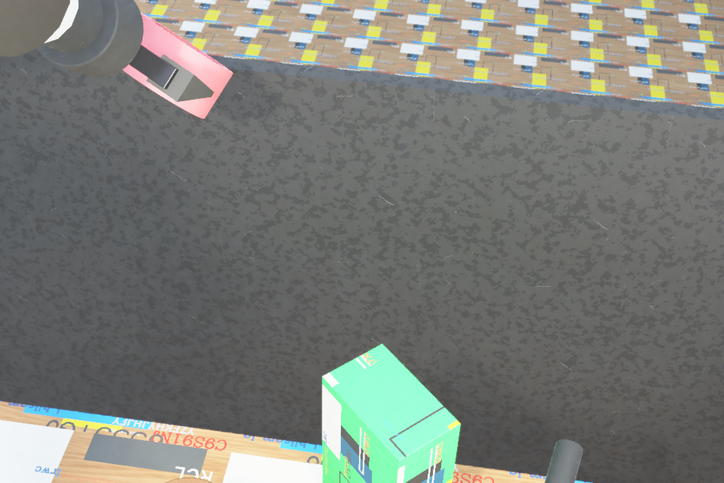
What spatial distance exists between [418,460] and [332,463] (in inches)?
4.80

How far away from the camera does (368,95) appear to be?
103.4 cm

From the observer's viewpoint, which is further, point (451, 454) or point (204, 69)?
point (204, 69)

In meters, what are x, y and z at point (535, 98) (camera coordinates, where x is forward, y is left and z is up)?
(1.012, -0.171, 0.141)

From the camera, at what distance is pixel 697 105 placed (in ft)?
8.469

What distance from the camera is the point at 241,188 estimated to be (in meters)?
1.143

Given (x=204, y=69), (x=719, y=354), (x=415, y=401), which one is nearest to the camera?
(x=415, y=401)

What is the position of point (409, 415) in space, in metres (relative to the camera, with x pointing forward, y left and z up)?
(0.800, -0.037, -0.135)

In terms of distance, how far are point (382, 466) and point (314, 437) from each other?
64.7 cm

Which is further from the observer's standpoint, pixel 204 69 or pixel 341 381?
pixel 204 69

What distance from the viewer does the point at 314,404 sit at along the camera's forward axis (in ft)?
4.543

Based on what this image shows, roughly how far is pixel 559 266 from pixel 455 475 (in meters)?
0.303

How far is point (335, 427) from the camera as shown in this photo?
849mm

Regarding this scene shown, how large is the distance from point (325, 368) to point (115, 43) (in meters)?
0.690

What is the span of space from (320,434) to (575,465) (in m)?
0.671

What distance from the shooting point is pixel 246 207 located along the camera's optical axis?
1.161 meters

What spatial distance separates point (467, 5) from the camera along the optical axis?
2.912 metres

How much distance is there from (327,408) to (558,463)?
0.190 meters

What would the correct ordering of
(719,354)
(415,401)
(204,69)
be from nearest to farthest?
(415,401) < (204,69) < (719,354)

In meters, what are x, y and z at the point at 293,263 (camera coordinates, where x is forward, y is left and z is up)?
(1.210, 0.080, -0.026)

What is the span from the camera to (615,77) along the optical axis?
2.664 metres

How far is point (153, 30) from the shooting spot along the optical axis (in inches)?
34.15
